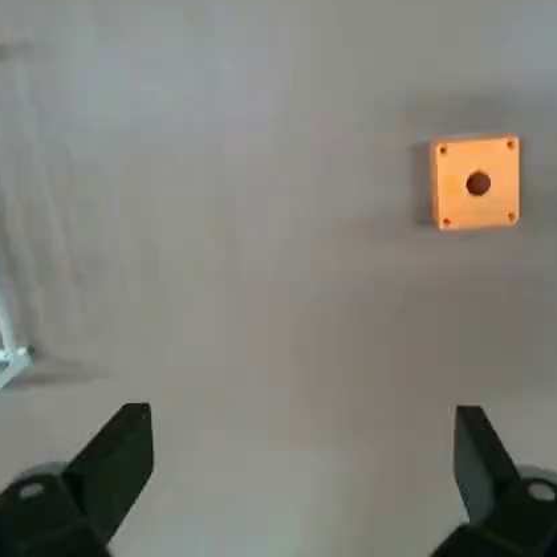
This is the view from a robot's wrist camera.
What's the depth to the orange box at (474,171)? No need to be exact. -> Roughly 0.45 meters.
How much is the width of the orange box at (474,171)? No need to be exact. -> My estimate is 0.08 meters.
